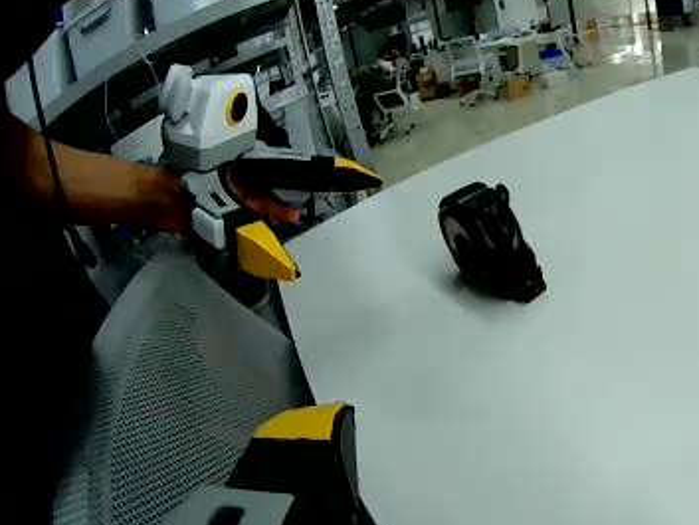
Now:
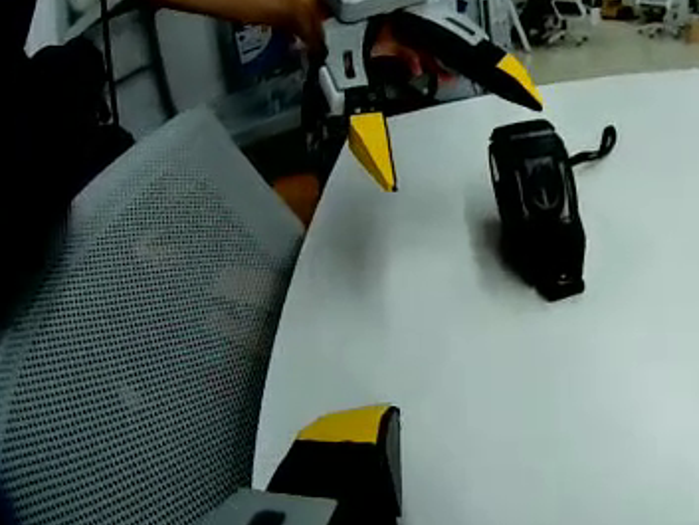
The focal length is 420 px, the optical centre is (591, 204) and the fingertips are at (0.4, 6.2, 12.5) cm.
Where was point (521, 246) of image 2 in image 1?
[493, 273]
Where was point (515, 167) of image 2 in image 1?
[475, 216]
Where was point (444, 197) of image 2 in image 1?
[404, 272]
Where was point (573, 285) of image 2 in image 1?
[538, 285]
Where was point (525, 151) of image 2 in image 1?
[478, 205]
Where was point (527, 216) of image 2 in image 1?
[494, 248]
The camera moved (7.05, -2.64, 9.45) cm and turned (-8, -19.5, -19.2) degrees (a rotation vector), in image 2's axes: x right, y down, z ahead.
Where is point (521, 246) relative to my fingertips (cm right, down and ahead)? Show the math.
Match in image 1: (493, 273)
Lens distortion: small
Without the rotation = (493, 273) rotated by (8, 19.5, 19.2) degrees = (629, 202)
Shift in x = 629 - 521 = 108 px
Pixels from centre = 629 - 591 = 38 px
Depth = (focal length * move right - pixels from centre * move ahead) / shift = (420 * 7.05 - 38 * 9.45) / 108 = (2961 - 359.1) / 108 = 2601.9 / 108 = 24.1 cm
Right of the camera = (x - centre x) * depth / focal length = (521 - 591) * 24.1 / 420 = -4.0 cm
Down from the camera = (y - centre y) * depth / focal length = (246 - 204) * 24.1 / 420 = 2.4 cm
From the fingertips = (right, down, depth) - fingertips = (-4.0, 2.4, 24.1) - (0.4, 6.2, 12.5) = (-4.4, -3.8, 11.6) cm
Would the fingertips close on that exact spot? no
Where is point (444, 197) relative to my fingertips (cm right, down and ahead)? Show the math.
Match in image 1: (404, 272)
Lens distortion: too large to triangulate
Estimated depth: about 34.7 cm
Right of the camera: about -12.7 cm
Down from the camera: about -0.7 cm
From the fingertips = (right, down, depth) - fingertips = (-12.7, -0.7, 34.7) - (0.4, 6.2, 12.5) = (-13.1, -6.9, 22.2) cm
Would the fingertips close on that exact spot? no
